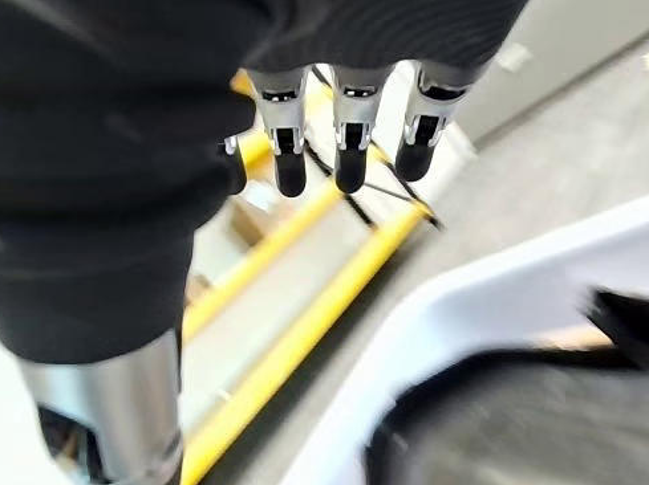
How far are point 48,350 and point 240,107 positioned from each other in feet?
0.158

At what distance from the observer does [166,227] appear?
0.206ft

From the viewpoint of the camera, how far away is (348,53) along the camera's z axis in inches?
3.17

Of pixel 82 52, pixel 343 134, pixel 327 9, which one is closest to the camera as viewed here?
pixel 82 52

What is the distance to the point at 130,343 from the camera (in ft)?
0.229

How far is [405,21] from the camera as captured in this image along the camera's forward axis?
0.073 metres

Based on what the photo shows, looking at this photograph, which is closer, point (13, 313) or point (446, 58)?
point (13, 313)

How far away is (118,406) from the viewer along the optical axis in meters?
0.074

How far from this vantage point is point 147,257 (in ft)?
0.208

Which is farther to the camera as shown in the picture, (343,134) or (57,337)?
(343,134)

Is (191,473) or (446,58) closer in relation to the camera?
(446,58)

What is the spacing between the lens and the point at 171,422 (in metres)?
0.085

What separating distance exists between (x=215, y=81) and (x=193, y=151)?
1.0 cm

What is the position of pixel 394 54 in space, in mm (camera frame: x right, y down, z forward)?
(14, -36, 82)

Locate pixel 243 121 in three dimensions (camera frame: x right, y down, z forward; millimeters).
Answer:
(-12, -19, 65)

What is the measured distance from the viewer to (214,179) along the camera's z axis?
6.7 centimetres

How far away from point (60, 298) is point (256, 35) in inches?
1.84

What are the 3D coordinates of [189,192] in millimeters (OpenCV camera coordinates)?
(-20, -7, 64)

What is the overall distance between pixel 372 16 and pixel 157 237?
50mm

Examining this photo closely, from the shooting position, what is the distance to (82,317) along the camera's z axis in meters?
0.064

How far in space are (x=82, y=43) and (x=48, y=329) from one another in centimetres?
4.2

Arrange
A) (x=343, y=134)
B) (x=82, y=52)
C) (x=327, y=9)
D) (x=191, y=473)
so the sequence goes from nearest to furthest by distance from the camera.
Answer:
(x=82, y=52) < (x=327, y=9) < (x=343, y=134) < (x=191, y=473)
